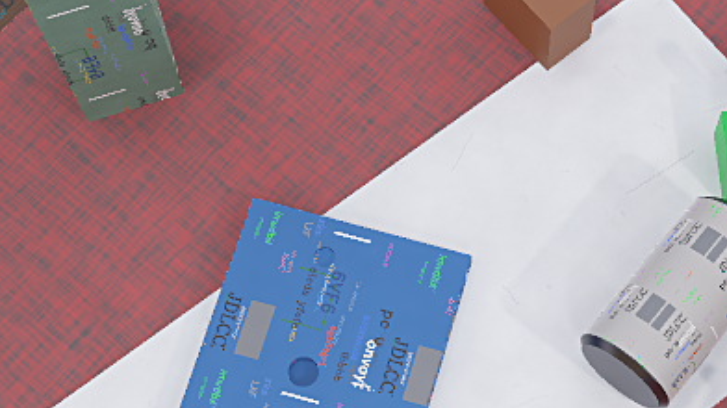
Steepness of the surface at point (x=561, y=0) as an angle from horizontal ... 0 deg
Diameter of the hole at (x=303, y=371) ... 1.9 centimetres
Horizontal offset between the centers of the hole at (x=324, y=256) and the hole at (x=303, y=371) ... 7.5 centimetres
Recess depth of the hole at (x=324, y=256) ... 0.3 centimetres
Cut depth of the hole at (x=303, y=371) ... 0.8 centimetres
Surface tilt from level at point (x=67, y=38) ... 90 deg
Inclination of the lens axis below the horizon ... 68 deg
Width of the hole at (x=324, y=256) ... 1.3 centimetres
